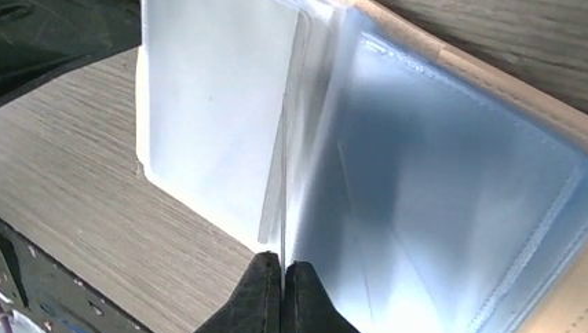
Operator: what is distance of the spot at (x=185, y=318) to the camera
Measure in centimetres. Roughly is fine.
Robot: ~29 cm
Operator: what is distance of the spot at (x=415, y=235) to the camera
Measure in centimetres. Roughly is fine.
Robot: ~15 cm
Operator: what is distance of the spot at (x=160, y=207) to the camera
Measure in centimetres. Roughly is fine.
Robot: ~26 cm
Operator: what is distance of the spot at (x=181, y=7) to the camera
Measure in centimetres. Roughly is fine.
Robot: ~18 cm
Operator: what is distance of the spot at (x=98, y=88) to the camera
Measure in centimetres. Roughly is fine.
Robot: ~25 cm
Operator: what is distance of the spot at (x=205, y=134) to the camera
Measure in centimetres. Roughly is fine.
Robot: ~19 cm
